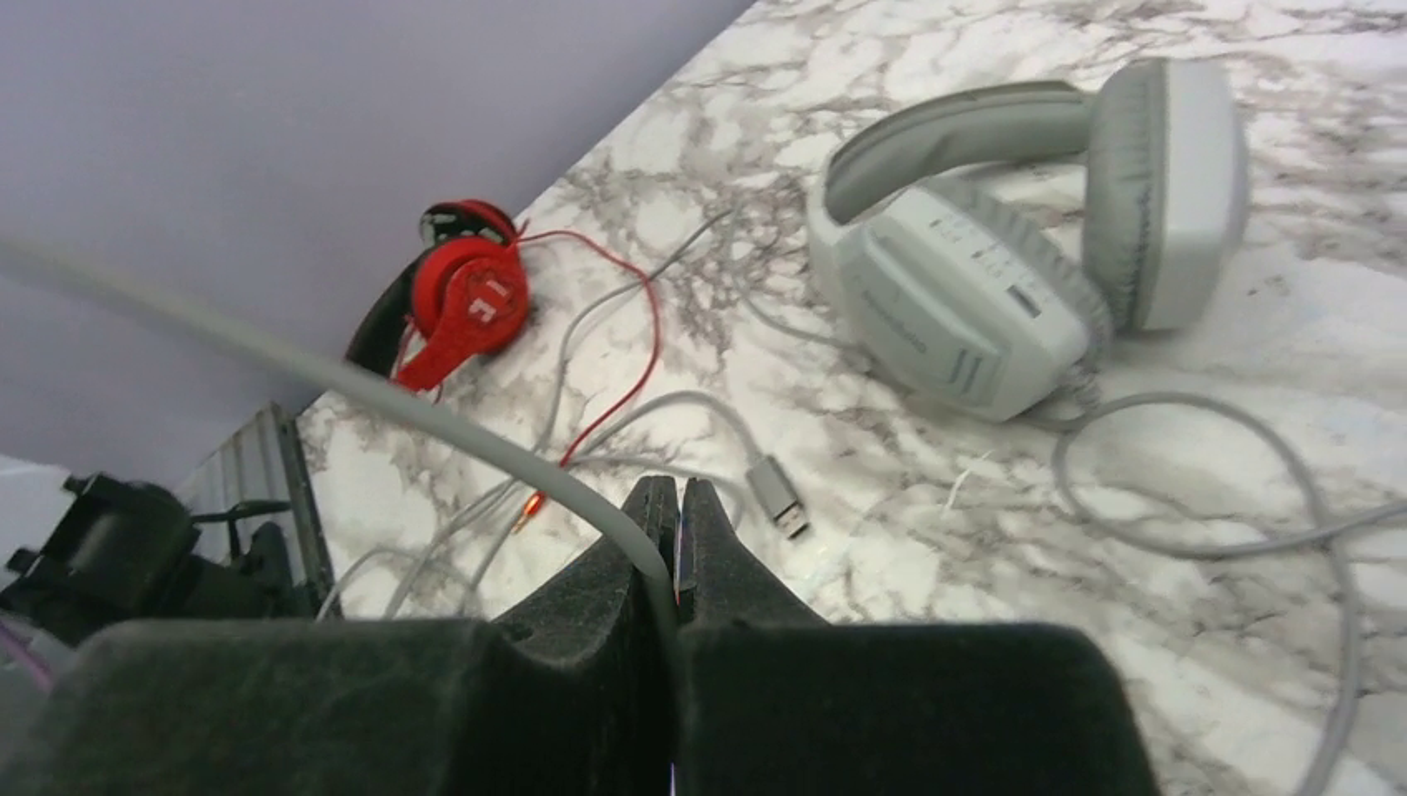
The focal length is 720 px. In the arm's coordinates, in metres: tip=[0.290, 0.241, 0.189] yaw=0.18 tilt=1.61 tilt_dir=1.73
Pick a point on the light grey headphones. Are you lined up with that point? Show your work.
Light grey headphones: pixel (974, 310)
Spot straight below the gripper: (907, 740)
Offset right in the picture ≈ 0.070 m
Offset up in the picture ≈ 0.123 m
Picture right, in the arm's axes = (cos(yaw), sin(yaw)) = (cos(0.18), sin(0.18)) = (0.984, 0.179)
Picture up, in the arm's axes = (-sin(yaw), cos(yaw)) = (-0.179, 0.984)
Move = offset right × picture right + offset up × picture up = 0.070 × (0.984, 0.179) + 0.123 × (-0.179, 0.984) = (0.047, 0.134) m
Goal = tip + move = (0.290, 0.241) + (0.047, 0.134) = (0.337, 0.375) m
Distance to move = √(0.047² + 0.134²) = 0.142 m
Lined up (within 0.02 m)? 0.142 ≥ 0.02, so no
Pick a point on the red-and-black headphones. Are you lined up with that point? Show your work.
Red-and-black headphones: pixel (457, 294)
Spot straight below the gripper: (907, 740)
Offset right in the picture ≈ -0.246 m
Offset up in the picture ≈ 0.315 m
Picture right, in the arm's axes = (cos(yaw), sin(yaw)) = (cos(0.18), sin(0.18)) = (0.984, 0.179)
Picture up, in the arm's axes = (-sin(yaw), cos(yaw)) = (-0.179, 0.984)
Move = offset right × picture right + offset up × picture up = -0.246 × (0.984, 0.179) + 0.315 × (-0.179, 0.984) = (-0.298, 0.266) m
Goal = tip + move = (0.290, 0.241) + (-0.298, 0.266) = (-0.008, 0.507) m
Distance to move = √((-0.298)² + 0.266²) = 0.399 m
Lined up (within 0.02 m)? 0.399 ≥ 0.02, so no
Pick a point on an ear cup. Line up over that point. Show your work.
Ear cup: pixel (1125, 183)
Spot straight below the gripper: (907, 740)
Offset right in the picture ≈ 0.133 m
Offset up in the picture ≈ 0.144 m
Picture right, in the arm's axes = (cos(yaw), sin(yaw)) = (cos(0.18), sin(0.18)) = (0.984, 0.179)
Picture up, in the arm's axes = (-sin(yaw), cos(yaw)) = (-0.179, 0.984)
Move = offset right × picture right + offset up × picture up = 0.133 × (0.984, 0.179) + 0.144 × (-0.179, 0.984) = (0.105, 0.166) m
Goal = tip + move = (0.290, 0.241) + (0.105, 0.166) = (0.395, 0.407) m
Distance to move = √(0.105² + 0.166²) = 0.196 m
Lined up before the move (within 0.02 m)? 0.196 ≥ 0.02, so no
